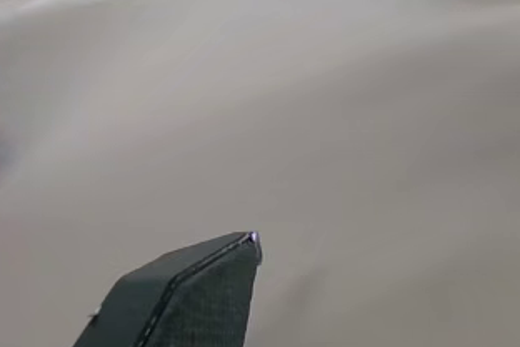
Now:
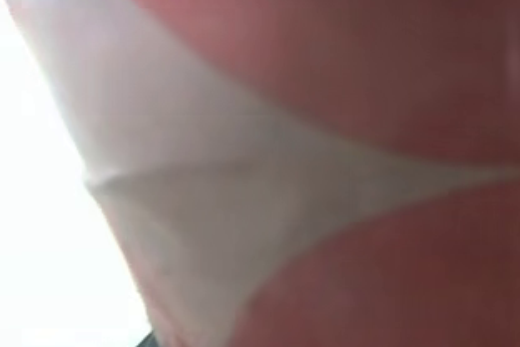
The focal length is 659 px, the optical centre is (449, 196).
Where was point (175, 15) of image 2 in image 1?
out of view
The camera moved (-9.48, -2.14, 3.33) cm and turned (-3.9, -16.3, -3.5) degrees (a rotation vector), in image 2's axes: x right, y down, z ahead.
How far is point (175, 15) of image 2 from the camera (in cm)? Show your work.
In image 1: out of view, so can't triangulate
Depth by eye ~ 5.0 cm
